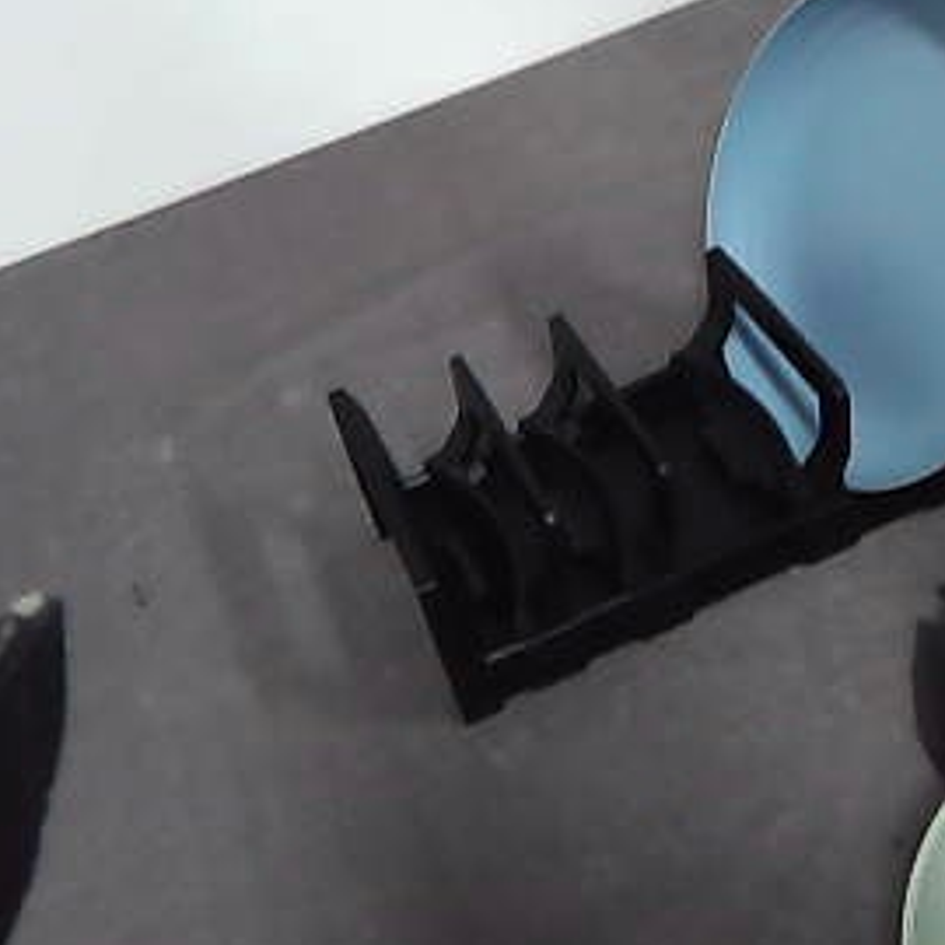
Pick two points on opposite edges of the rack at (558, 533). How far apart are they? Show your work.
Real span: about 11.3 cm
Opposite edges: (743, 272), (864, 532)
Span in the image = sqrt((864 - 743)^2 + (532 - 272)^2) = 287 px
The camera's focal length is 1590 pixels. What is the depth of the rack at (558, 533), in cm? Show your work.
Depth = focal length * real span / span in the image = 1590 * 11.3 / 287 = 62.6 cm
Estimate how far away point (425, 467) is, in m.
0.655
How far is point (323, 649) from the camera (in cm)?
63.9
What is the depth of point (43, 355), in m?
0.817
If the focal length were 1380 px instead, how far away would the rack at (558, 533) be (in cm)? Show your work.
Depth = focal length * real span / span in the image = 1380 * 11.3 / 287 = 54.3 cm
